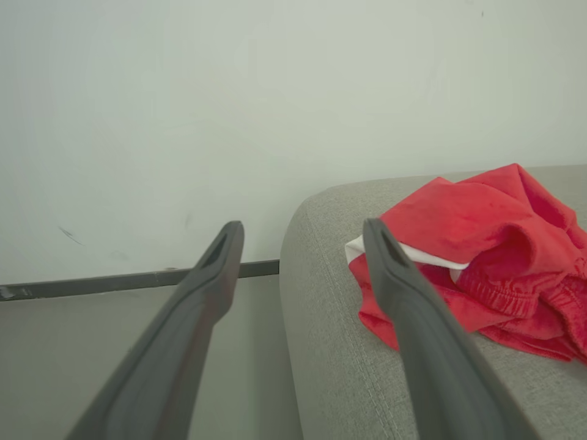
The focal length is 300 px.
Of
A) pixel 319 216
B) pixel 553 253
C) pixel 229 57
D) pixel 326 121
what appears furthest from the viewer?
pixel 326 121

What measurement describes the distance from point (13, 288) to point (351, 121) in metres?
0.923

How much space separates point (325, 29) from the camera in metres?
0.541

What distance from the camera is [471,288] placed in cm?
20.8

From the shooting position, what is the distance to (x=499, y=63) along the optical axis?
62.2cm

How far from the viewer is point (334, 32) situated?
547 mm

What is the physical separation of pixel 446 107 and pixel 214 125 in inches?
19.54

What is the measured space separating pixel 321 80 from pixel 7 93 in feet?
1.893

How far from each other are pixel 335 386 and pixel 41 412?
0.593 meters

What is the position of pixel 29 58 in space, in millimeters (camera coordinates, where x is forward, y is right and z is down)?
(492, -457, -279)

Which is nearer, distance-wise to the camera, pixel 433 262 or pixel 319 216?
pixel 433 262

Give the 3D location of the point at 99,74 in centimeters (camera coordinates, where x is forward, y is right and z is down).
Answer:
(52.4, -34.7, -26.2)

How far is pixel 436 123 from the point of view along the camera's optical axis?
0.676 meters

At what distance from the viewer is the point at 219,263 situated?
0.087 m

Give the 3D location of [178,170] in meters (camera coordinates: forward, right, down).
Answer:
(0.645, -0.247, -0.106)

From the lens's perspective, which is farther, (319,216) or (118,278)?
(118,278)

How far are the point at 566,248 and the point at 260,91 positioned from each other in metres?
0.534

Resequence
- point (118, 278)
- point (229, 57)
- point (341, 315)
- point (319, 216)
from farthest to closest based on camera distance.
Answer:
point (118, 278), point (229, 57), point (319, 216), point (341, 315)

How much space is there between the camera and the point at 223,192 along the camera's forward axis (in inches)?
27.16

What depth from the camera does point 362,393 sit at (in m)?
0.238

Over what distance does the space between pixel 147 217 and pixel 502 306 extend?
27.22 inches

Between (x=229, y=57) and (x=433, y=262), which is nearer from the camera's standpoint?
(x=433, y=262)

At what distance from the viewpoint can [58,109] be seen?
0.542 m
